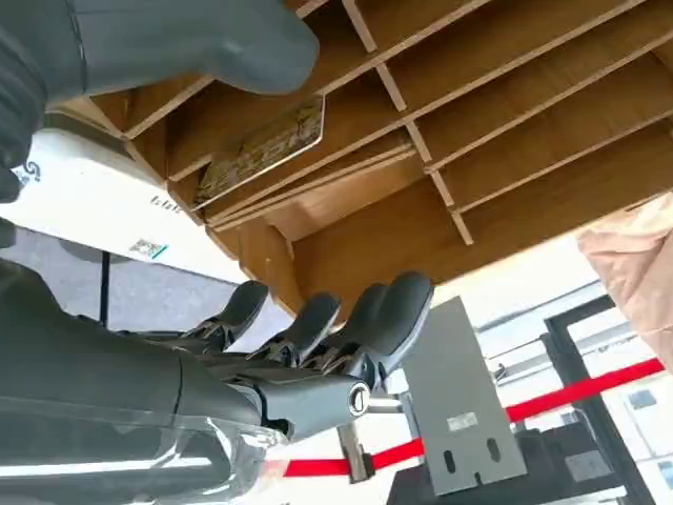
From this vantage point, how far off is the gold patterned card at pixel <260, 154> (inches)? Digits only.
6

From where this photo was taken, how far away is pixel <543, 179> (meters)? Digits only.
0.22

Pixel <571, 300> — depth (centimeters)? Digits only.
316

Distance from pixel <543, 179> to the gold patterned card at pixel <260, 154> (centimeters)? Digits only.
14

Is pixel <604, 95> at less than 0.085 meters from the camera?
no

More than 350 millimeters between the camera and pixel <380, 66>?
no

